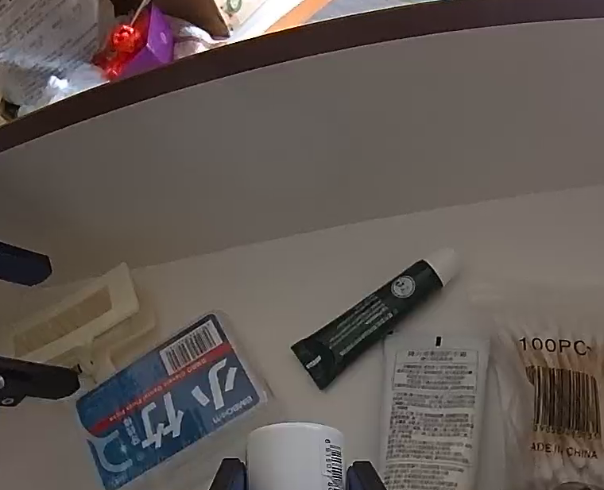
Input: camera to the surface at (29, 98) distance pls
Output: 36 inches.
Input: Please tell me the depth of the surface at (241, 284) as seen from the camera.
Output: 11 inches.
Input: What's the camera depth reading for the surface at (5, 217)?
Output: 11 inches.
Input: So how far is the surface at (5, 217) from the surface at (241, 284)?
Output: 5 inches.
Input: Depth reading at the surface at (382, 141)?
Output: 10 inches.
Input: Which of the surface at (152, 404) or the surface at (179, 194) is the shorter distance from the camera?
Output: The surface at (152, 404).
